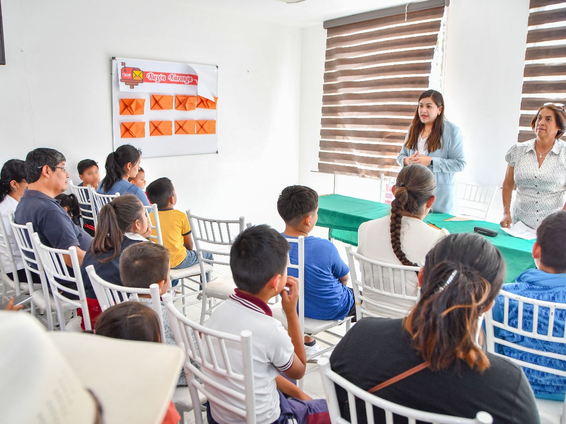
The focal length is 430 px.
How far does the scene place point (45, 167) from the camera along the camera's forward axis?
2392 mm

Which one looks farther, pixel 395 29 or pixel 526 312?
pixel 395 29

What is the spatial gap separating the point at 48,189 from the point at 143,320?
163cm

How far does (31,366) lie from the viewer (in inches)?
22.4

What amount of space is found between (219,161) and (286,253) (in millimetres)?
3700

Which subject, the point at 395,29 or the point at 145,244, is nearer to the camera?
the point at 145,244

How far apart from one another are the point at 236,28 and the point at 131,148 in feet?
7.69

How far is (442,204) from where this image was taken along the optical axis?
11.1 ft

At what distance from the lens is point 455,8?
162 inches

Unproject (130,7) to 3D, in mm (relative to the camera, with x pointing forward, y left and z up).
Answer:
(4038, 1466, 1962)

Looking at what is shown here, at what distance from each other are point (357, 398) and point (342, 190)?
4.60 metres

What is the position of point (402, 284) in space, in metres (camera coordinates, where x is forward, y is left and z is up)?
(1.68, -0.47, -0.28)

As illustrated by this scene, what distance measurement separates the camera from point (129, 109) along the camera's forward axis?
4.13 metres

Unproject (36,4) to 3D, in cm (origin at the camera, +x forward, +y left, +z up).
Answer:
(348, 205, 173)

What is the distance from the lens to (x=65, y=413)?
58cm

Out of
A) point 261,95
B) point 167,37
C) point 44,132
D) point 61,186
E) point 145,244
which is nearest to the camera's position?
point 145,244

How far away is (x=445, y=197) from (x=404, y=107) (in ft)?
5.27

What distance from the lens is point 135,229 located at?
212 cm

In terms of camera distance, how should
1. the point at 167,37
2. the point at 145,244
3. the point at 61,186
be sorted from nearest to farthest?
the point at 145,244 < the point at 61,186 < the point at 167,37

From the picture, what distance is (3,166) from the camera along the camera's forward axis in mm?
2834

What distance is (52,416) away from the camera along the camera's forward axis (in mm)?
562

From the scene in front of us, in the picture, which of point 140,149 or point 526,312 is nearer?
point 526,312

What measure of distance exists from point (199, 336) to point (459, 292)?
71cm
